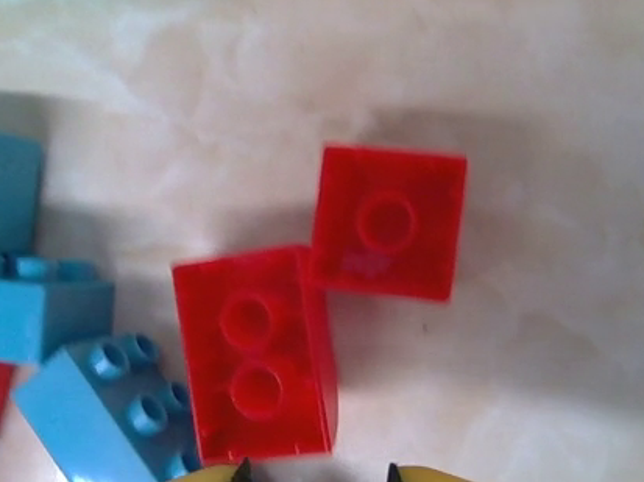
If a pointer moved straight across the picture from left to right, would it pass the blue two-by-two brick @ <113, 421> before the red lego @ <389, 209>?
Yes
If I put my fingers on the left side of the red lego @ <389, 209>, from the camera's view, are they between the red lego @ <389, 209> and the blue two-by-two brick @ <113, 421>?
Yes
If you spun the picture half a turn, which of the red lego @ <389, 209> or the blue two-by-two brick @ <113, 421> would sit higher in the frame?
The blue two-by-two brick
